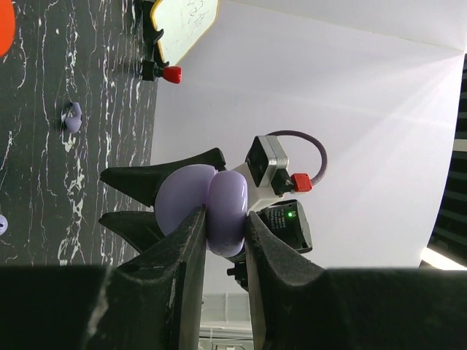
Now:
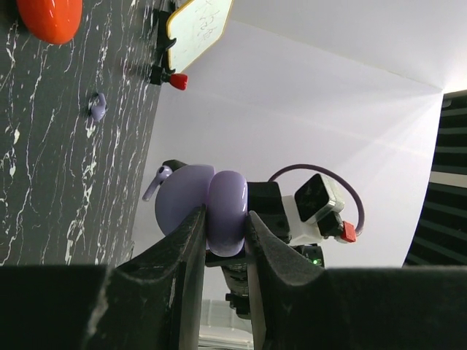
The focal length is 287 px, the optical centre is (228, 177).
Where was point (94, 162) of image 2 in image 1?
[81, 175]
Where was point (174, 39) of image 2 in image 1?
[161, 30]
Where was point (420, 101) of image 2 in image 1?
[438, 67]
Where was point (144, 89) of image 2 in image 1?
[135, 87]
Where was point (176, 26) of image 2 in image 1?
[162, 16]
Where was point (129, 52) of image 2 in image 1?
[108, 51]
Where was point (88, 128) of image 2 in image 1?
[66, 142]
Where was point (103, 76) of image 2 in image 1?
[76, 84]
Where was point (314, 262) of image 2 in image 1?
moved
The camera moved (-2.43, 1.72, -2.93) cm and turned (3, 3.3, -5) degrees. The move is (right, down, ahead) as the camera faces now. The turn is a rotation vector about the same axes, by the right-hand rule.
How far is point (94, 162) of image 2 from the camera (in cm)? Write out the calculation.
Match in image 1: (81, 175)
Lens distortion: small
With the camera's turn undone = (81, 175) rotated by (-3, -3.3, 5) degrees = (60, 176)
Parallax in x = 60 - 94 = -34 px
Pixels from centre = 60 - 228 = -168 px
Depth = (focal length * move right - pixels from centre * move ahead) / parallax = (287 * (-2.43) - (-168) * (-2.93)) / (-34) = (-697.41 - 492.24) / (-34) = -1189.65 / (-34) = 35.0 cm
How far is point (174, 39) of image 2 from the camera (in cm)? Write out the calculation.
Match in image 1: (161, 30)
Lens distortion: small
With the camera's turn undone = (161, 30) rotated by (-3, -3.3, 5) degrees = (158, 41)
Parallax in x = 158 - 174 = -16 px
Pixels from centre = 158 - 228 = -70 px
Depth = (focal length * move right - pixels from centre * move ahead) / parallax = (287 * (-2.43) - (-70) * (-2.93)) / (-16) = (-697.41 - 205.1) / (-16) = -902.51 / (-16) = 56.4 cm
